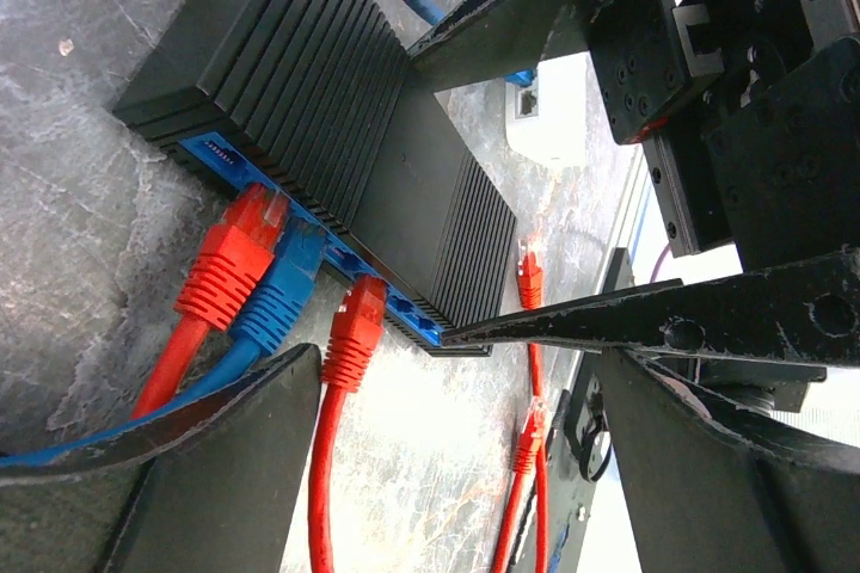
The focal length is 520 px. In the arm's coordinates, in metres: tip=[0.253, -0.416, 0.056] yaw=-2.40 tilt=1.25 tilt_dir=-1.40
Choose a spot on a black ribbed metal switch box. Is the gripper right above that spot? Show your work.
Black ribbed metal switch box: at (280, 98)
Spot straight below the gripper: (459, 352)
Offset right in the picture ≈ -0.051 m
Offset up in the picture ≈ 0.059 m
Picture right, in the arm's axes = (cos(yaw), sin(yaw)) = (cos(-2.40), sin(-2.40)) = (-0.737, -0.675)
Picture up, in the arm's axes = (-sin(yaw), cos(yaw)) = (0.675, -0.737)
Move = offset right × picture right + offset up × picture up = -0.051 × (-0.737, -0.675) + 0.059 × (0.675, -0.737) = (0.077, -0.009) m
New position = tip + move = (0.253, -0.416) + (0.077, -0.009) = (0.330, -0.425) m
Distance to move = √(0.077² + (-0.009)²) = 0.078 m
Lined up (within 0.02 m)? 0.078 ≥ 0.02, so no
